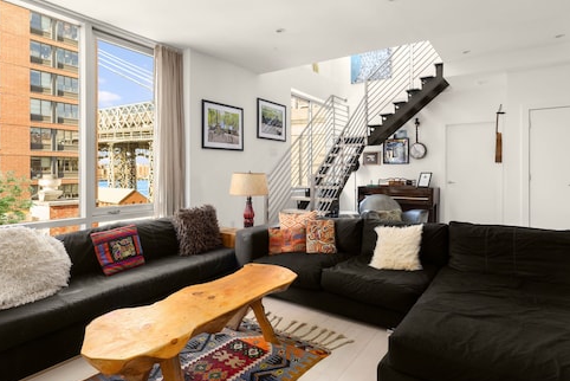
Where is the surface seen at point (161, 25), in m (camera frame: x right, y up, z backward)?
(-1.29, 1.72, -3.70)

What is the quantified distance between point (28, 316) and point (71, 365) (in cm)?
45

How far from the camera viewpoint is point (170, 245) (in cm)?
358

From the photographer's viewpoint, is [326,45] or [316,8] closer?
[316,8]

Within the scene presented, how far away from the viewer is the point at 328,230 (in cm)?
346

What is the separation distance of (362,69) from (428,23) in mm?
4273

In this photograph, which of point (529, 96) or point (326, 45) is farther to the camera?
point (529, 96)

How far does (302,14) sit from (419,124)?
13.6ft

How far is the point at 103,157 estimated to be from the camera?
155 inches

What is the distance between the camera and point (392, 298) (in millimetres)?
2592

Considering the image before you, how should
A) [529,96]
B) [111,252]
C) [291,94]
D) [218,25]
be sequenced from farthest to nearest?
[291,94]
[529,96]
[218,25]
[111,252]

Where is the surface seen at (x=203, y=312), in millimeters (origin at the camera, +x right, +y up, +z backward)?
(-434, -655, -1964)

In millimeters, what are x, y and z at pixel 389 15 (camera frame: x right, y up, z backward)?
(1039, 1735, -3484)

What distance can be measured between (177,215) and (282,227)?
41.6 inches

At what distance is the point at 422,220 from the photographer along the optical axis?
4.94m

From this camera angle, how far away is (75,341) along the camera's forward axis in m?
2.37

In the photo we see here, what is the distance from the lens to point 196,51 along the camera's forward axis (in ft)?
14.9

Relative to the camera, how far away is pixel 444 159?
259 inches

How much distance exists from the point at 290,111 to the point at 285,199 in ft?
5.19

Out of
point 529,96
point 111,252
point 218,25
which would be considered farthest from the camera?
point 529,96

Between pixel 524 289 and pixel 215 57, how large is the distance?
4260 mm

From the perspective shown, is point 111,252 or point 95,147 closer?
point 111,252

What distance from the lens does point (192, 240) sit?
3.56m
